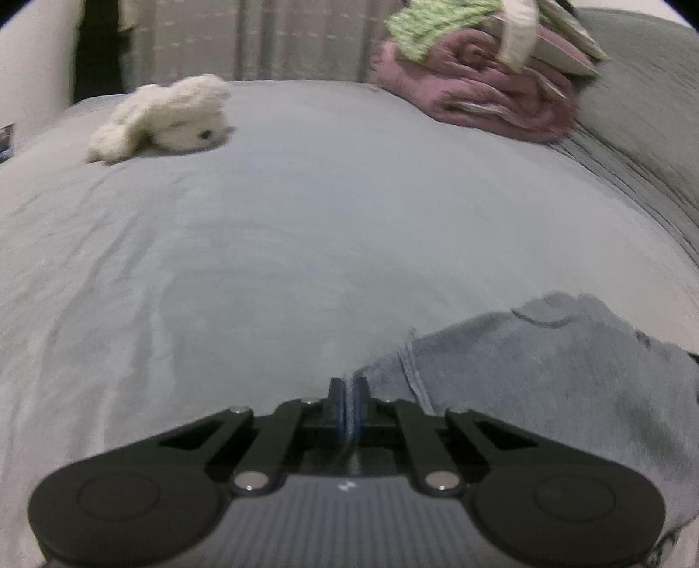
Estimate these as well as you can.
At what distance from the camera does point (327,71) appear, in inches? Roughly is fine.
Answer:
The picture puts point (327,71) at a depth of 68 inches.
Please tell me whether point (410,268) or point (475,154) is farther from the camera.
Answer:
Looking at point (410,268) and point (475,154), the one further back is point (475,154).
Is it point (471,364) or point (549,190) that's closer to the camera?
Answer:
Comparing point (471,364) with point (549,190), the nearer to the camera is point (471,364).
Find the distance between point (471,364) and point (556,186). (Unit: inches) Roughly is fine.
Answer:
The actual distance between point (471,364) and point (556,186) is close to 20 inches.
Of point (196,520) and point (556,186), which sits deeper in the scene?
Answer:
In terms of distance to the camera, between point (196,520) and point (556,186) the larger belongs to point (556,186).
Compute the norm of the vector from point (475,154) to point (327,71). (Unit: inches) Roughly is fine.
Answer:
The distance of point (475,154) from point (327,71) is about 71 inches.
